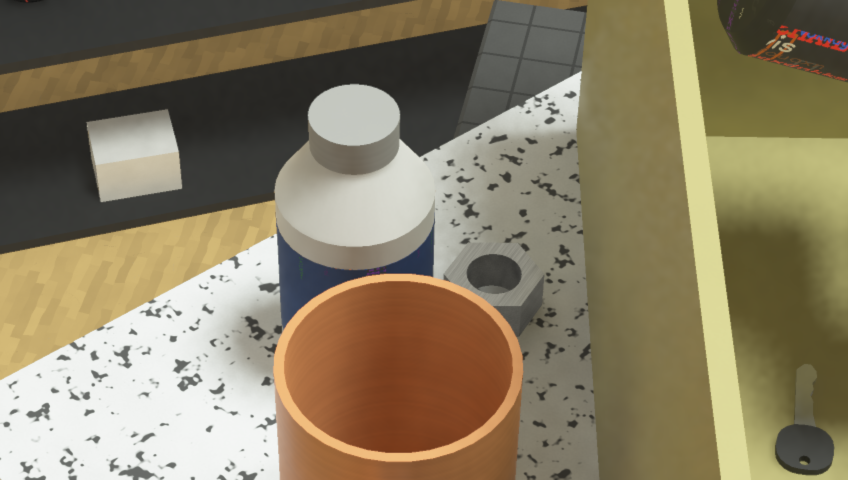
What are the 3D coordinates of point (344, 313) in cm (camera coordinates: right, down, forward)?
(-2.4, 2.2, 62.6)

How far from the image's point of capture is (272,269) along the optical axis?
0.774m

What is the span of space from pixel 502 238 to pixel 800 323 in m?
0.118

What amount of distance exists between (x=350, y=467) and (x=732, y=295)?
0.234 meters

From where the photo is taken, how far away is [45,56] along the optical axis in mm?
1773

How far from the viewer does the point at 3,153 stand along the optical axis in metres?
2.000

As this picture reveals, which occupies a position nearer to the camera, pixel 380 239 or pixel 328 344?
pixel 328 344

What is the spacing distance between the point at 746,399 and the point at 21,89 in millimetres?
1469

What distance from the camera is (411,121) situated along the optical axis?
204.1 cm

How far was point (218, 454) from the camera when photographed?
0.711 metres

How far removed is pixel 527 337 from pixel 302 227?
114 millimetres

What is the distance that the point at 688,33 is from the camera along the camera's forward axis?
53.1 cm

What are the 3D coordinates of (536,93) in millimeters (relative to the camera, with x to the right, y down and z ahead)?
(47, -61, 851)

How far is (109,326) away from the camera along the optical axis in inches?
29.63

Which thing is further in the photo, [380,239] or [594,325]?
[594,325]

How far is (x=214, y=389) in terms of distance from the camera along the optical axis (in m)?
0.732

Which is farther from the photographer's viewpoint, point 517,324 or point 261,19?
point 261,19

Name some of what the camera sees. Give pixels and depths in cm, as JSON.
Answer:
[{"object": "nut", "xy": [504, 274], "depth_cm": 76.4}]
